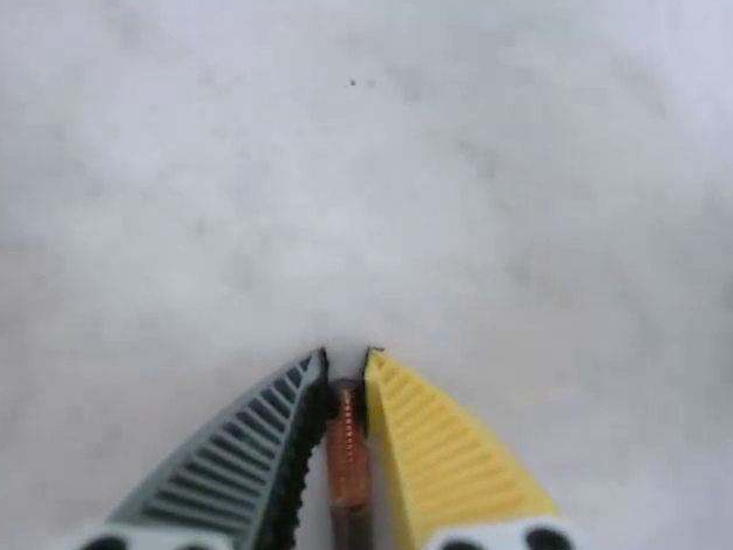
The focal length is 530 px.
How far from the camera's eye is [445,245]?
0.432 ft

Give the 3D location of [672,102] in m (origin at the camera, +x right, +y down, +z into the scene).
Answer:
(0.073, -0.041, 0.127)

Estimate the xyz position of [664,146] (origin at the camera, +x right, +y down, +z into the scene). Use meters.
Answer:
(0.072, -0.031, 0.129)

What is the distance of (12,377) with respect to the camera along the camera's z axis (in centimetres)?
13.2

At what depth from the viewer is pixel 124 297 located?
0.13 metres

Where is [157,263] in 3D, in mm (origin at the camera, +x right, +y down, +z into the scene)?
(-50, -3, 128)

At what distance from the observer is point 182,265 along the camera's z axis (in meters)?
0.13

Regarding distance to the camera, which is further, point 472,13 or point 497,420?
point 497,420

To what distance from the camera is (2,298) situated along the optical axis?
128mm

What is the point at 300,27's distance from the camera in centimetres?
11.9

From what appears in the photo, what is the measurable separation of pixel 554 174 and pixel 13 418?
148 millimetres

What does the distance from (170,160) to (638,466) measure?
0.15 metres

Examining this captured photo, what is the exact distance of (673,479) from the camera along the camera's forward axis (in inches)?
5.85

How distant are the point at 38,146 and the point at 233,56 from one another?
0.05 metres

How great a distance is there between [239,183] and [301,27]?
3.8 cm

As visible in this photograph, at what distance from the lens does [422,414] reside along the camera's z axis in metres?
0.10

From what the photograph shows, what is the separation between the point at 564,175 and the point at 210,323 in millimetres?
95

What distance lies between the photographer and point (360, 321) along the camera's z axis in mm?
135

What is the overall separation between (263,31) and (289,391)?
0.08 m
